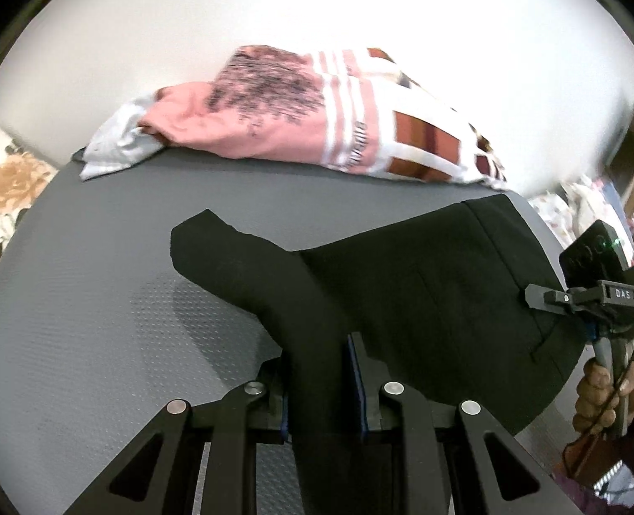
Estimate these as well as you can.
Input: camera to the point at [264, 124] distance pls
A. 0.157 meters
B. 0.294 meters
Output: B
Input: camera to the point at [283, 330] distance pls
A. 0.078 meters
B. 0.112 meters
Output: B
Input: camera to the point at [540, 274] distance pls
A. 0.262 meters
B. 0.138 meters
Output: B
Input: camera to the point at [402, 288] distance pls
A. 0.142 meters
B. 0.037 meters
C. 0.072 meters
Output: A
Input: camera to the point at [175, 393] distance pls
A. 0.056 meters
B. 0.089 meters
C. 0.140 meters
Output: C
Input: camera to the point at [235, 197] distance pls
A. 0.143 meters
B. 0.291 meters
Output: B
